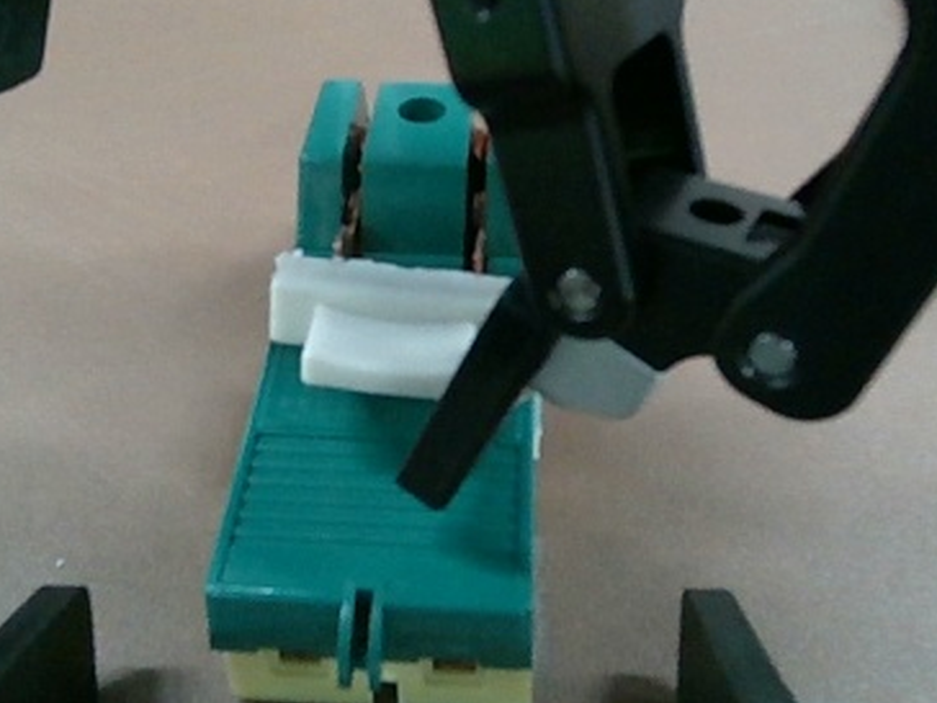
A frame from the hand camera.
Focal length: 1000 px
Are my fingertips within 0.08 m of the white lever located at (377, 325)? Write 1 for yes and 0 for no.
1
